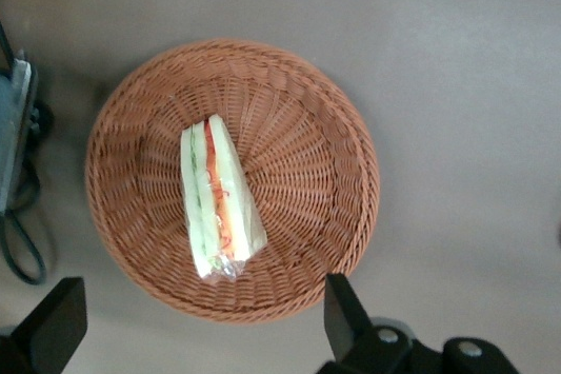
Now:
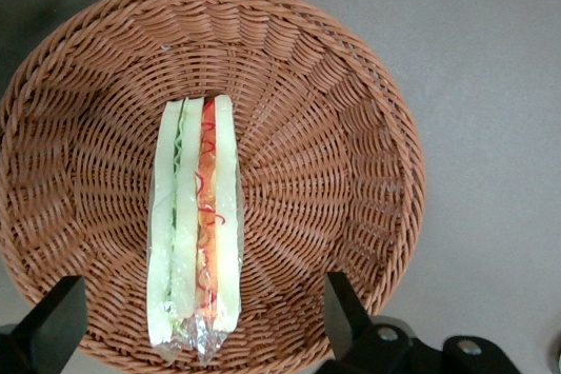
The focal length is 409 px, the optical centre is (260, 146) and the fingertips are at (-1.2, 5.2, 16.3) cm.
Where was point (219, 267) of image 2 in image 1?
[230, 221]
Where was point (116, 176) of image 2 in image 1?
[168, 190]
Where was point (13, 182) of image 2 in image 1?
[106, 209]
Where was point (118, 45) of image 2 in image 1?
[141, 105]
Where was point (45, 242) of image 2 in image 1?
[138, 245]
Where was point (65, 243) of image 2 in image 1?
[151, 244]
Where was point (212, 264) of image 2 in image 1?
[226, 221]
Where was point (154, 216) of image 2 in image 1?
[186, 202]
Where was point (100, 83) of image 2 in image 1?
[140, 132]
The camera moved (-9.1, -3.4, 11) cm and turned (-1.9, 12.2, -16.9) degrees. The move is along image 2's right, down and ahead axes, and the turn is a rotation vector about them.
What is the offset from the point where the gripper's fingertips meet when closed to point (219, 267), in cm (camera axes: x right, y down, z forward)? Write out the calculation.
In image 1: (230, 221)
Lens distortion: small
Without the rotation = (230, 221) rotated by (1.9, -12.2, 16.9) degrees = (122, 185)
Disparity in x = 122 − 219 = -97 px
Pixels from centre = 122 − 260 = -138 px
Depth = (focal length × move right − pixels from centre × move ahead) / disparity = (409 × (-9.1) − (-138) × 11) / (-97) = (-3721.9 − (-1518)) / (-97) = -2203.9 / (-97) = 22.7 cm
Right of the camera = (x − centre x) × depth / focal length = (219 − 260) × 22.7 / 409 = -2.3 cm
Down from the camera = (y − centre y) × depth / focal length = (267 − 146) × 22.7 / 409 = 6.7 cm
Offset = (right, down, depth) − fingertips = (-2.3, 6.7, 22.7) − (-1.2, 5.2, 16.3) = (-1.1, 1.5, 6.4) cm
Would closing now pinch that exact spot? no
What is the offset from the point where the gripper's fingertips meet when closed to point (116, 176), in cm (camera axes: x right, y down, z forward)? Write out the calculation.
In image 1: (168, 190)
Lens distortion: small
Without the rotation = (168, 190) rotated by (1.9, -12.2, 16.9) degrees = (64, 135)
Disparity in x = 64 − 116 = -52 px
Pixels from centre = 64 − 260 = -196 px
Depth = (focal length × move right − pixels from centre × move ahead) / disparity = (409 × (-9.1) − (-196) × 11) / (-52) = (-3721.9 − (-2156)) / (-52) = -1565.9 / (-52) = 30.1 cm
Right of the camera = (x − centre x) × depth / focal length = (116 − 260) × 30.1 / 409 = -10.6 cm
Down from the camera = (y − centre y) × depth / focal length = (176 − 146) × 30.1 / 409 = 2.2 cm
Offset = (right, down, depth) − fingertips = (-10.6, 2.2, 30.1) − (-1.2, 5.2, 16.3) = (-9.4, -3.0, 13.8) cm
Would closing now pinch that exact spot? no
